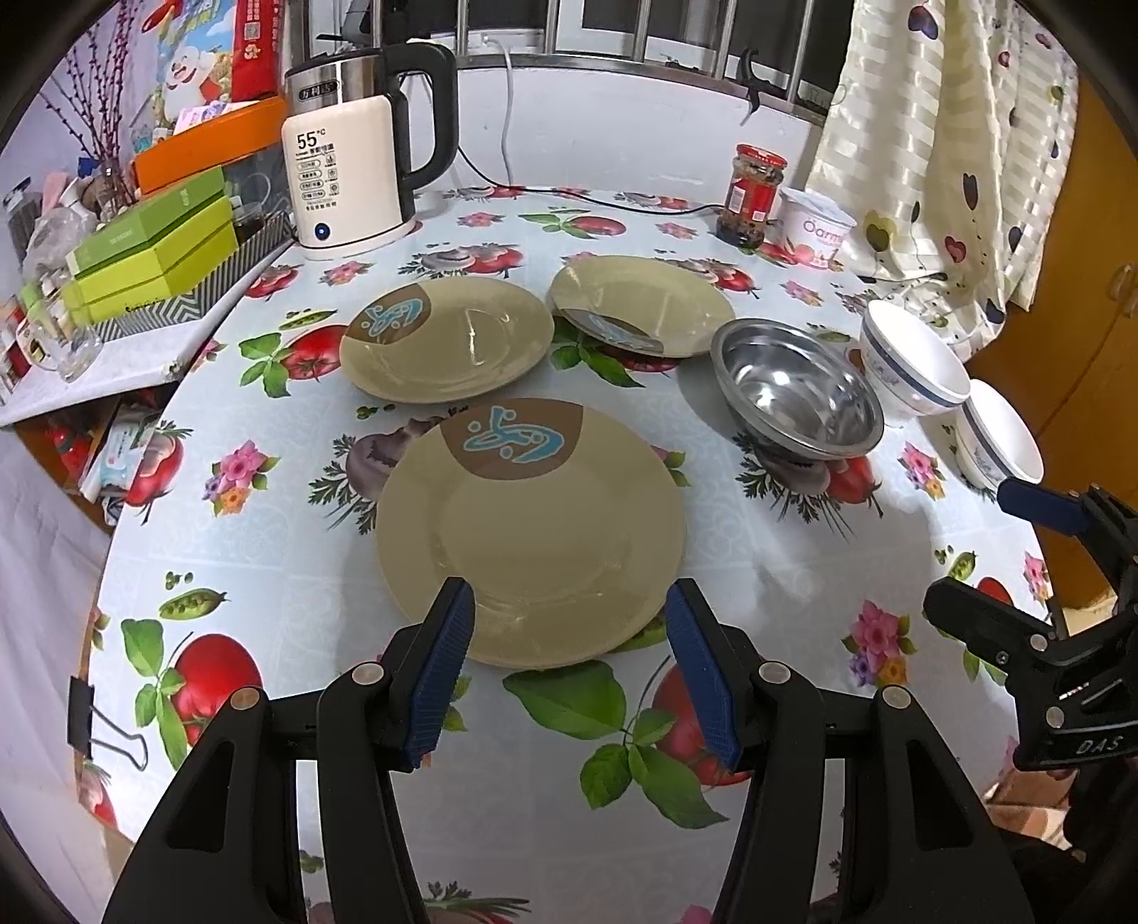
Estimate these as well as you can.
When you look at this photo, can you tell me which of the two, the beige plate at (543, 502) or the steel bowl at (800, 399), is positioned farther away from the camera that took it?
The steel bowl sits farther back.
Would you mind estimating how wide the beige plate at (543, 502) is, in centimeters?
Something like 14.8 cm.
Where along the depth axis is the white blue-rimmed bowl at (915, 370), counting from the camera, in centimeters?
Maybe 22.5 cm.
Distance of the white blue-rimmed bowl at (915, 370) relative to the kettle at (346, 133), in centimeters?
Around 52.9 cm, point to point.
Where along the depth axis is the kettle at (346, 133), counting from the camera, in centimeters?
Estimated at 28.6 cm.
